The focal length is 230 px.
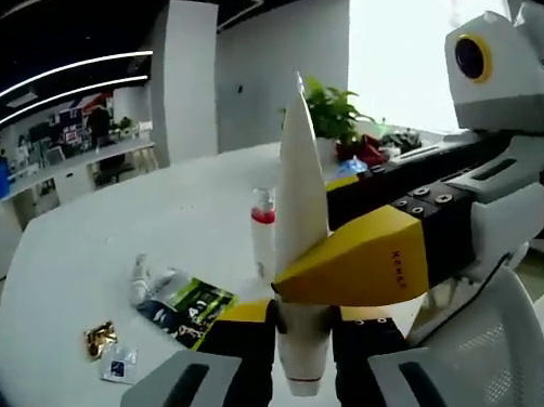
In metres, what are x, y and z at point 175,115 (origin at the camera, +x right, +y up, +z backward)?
(-1.183, 1.038, -2.426)

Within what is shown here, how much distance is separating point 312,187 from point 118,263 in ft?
1.642

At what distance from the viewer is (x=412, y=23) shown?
1309 millimetres

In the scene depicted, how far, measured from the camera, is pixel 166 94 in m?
2.250

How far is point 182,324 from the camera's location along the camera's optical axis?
11.11 inches

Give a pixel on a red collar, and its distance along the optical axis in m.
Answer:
(263,215), 0.311 m

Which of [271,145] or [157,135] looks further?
[157,135]

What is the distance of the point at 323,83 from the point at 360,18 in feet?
2.848

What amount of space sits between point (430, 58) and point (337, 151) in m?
1.538

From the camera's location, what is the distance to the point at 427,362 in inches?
1.78

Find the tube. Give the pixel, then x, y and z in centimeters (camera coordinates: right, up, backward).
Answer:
(296, 217), at (0.8, -0.4, -7.5)

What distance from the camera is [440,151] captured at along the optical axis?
0.101m

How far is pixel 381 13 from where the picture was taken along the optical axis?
1.458 metres

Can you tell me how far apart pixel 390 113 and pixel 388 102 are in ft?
0.355

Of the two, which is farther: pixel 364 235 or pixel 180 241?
pixel 180 241

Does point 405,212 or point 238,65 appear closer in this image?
point 405,212

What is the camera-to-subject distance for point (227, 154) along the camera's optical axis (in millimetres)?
1284

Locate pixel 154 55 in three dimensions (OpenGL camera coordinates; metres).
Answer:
(-1.596, 1.889, -2.235)

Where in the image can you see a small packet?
(121, 369)

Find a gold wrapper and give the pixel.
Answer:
(99, 338)

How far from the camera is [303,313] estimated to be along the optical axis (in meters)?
0.089

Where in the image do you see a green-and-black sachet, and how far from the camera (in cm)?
(188,298), 33.0 cm

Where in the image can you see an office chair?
(491, 337)
